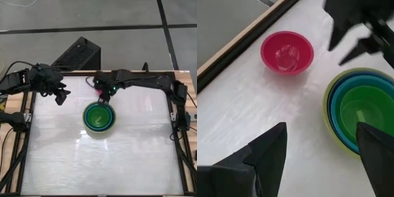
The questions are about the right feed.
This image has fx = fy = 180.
Is the gripper going to be short of the lime-green bowl located at column 368, row 111 even after moving 10 cm in the direction it points?
[A] No
[B] Yes
-> B
Is the gripper going to be short of the light blue bowl located at column 335, row 111 even after moving 10 cm in the direction it points?
[A] No
[B] Yes
-> B
Tell me whether the light blue bowl located at column 335, row 111 sits left of the fingers.
[A] No
[B] Yes
-> A
The lime-green bowl located at column 368, row 111: left or right of the hand?
[A] left
[B] right
-> B
